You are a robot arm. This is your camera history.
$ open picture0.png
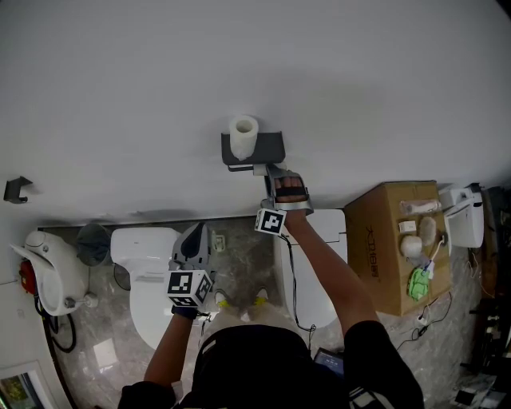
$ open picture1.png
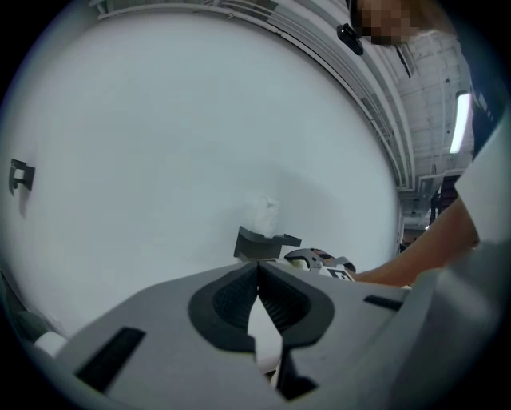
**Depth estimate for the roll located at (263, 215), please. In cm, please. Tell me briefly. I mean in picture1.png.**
Estimated at 30.8 cm.

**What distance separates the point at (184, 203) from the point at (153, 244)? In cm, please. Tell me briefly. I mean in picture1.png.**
14.0 cm or so.

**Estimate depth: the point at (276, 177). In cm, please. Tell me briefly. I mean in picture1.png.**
About 39.9 cm from the camera.

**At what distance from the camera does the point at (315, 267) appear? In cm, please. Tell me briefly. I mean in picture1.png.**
Roughly 22.0 cm.

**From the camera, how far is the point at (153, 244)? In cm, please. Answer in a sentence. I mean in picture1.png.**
It's roughly 24.8 cm from the lens.

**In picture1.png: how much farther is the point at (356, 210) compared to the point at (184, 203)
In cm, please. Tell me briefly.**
By about 37.2 cm.

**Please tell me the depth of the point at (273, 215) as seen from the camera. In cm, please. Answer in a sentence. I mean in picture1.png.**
The point at (273, 215) sits about 30.4 cm away.

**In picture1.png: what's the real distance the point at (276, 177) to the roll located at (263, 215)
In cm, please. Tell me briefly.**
Somewhere around 15.9 cm.

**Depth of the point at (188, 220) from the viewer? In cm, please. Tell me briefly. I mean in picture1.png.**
Estimated at 28.9 cm.

